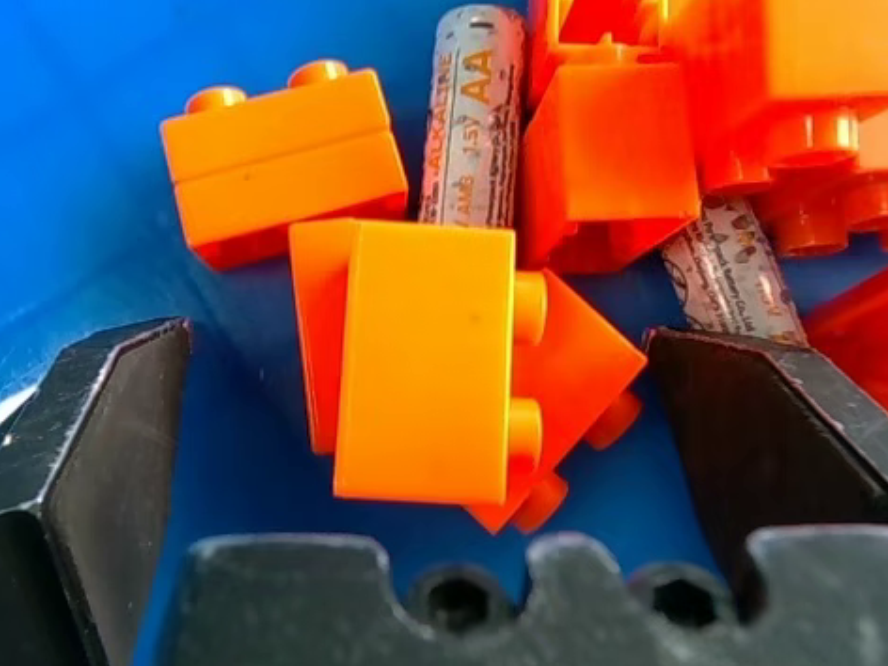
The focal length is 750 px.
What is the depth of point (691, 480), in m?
0.10
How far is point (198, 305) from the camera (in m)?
0.12
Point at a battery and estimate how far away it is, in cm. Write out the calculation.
Location: (473, 143)
Opposite edges: (430, 112), (520, 119)
Size in the image = √((520 - 430)² + (119 - 112)²) = 90 px
Physical size ≈ 1.3 cm
Depth = focal length · physical size / size in the image = 750 · 1.3 / 90 = 10.8 cm
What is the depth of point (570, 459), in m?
0.11
